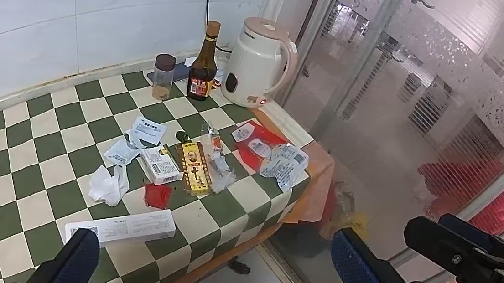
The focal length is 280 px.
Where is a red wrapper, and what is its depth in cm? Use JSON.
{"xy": [158, 195], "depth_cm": 57.6}
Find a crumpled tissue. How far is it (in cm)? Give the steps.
Position in the image: (109, 186)
Edge pixels: (108, 205), (109, 172)
Size in the image = sqrt((109 - 108)^2 + (205 - 172)^2) = 33 px
Real size: about 6.6 cm
Distance from the camera = focal length * real size / size in the image = 280 * 6.6 / 33 = 56.0 cm
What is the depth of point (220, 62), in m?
0.925
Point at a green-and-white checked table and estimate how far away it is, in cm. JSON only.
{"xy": [31, 184], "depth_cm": 51.8}
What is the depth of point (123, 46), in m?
0.761
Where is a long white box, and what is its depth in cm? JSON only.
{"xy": [121, 226], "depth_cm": 48.3}
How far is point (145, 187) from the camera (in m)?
0.590
